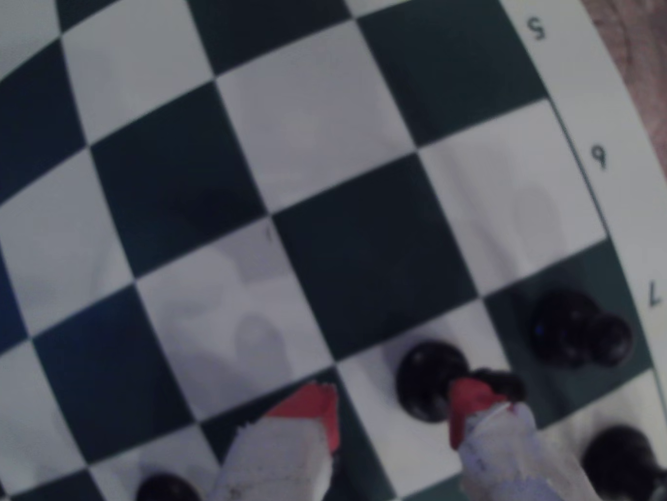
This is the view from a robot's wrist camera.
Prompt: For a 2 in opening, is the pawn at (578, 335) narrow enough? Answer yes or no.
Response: yes

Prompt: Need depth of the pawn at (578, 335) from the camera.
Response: approximately 0.120 m

